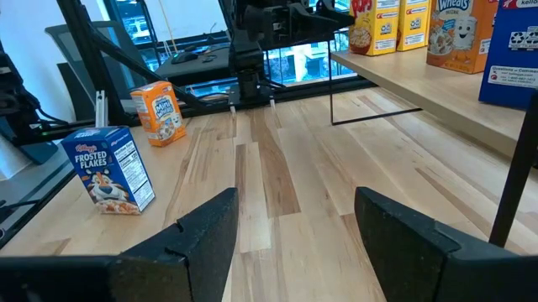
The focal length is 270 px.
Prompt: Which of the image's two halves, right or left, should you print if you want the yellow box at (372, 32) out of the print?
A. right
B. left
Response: B. left

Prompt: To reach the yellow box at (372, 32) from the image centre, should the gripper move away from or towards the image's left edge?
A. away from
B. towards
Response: A. away from

